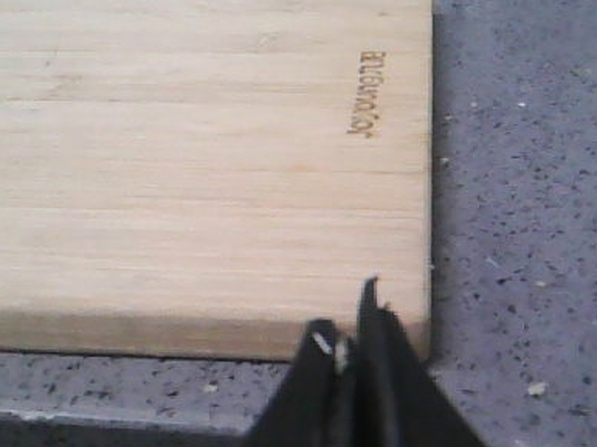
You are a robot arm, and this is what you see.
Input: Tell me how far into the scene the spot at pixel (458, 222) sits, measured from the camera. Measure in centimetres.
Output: 24.0
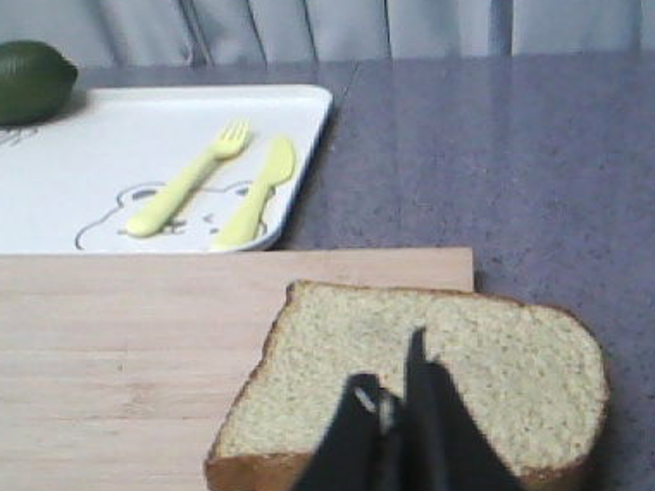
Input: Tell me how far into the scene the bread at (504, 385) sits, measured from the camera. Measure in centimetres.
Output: 33.0
